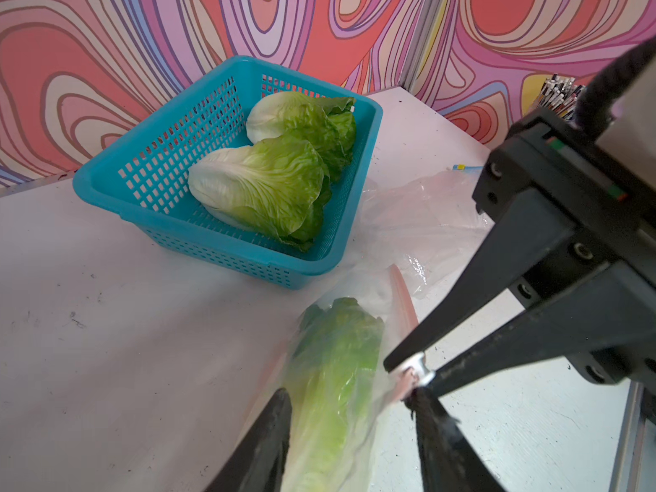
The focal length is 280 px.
I'm the arm. In my wrist camera, how far is the blue basket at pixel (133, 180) above or below where I'm pointing? In inches, please.
=> 0.3 inches up relative to the gripper axis.
Relative to the hand, does the blue basket fall on the left or right?
=> Left!
How far does the TCP still need to travel forward to reach the level of the blue basket? In inches, please.
=> About 9.8 inches, forward only.
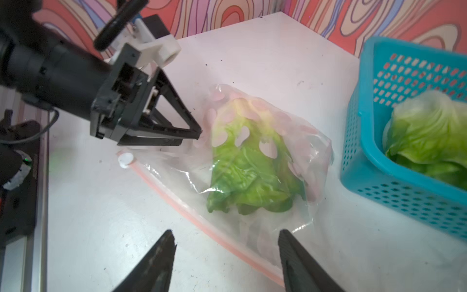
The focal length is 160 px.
I'm the arm. In my wrist camera, how far is the blue basket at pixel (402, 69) above or below where I'm pointing? In inches, please.
=> 2.8 inches up relative to the gripper axis.
Relative to the hand, does the blue basket fall on the left or right?
=> Right!
How far does the TCP still need to travel forward to reach the level of the blue basket? In inches, please.
=> About 10.0 inches, forward only.
